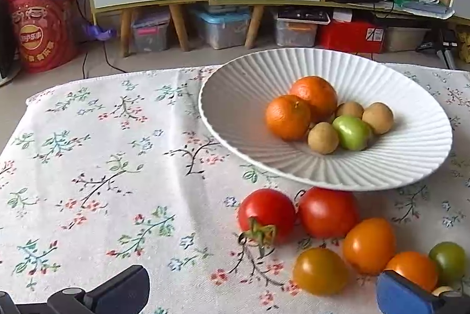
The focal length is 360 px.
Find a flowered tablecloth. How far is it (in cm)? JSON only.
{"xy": [92, 196], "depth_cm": 24.9}
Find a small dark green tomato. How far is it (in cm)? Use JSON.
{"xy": [447, 261], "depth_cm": 20.0}
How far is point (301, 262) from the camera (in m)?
0.198
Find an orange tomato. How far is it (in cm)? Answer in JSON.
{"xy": [369, 244], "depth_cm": 20.4}
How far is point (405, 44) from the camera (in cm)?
125.9
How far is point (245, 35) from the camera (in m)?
1.174
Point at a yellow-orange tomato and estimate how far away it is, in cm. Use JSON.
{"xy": [320, 271], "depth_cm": 19.4}
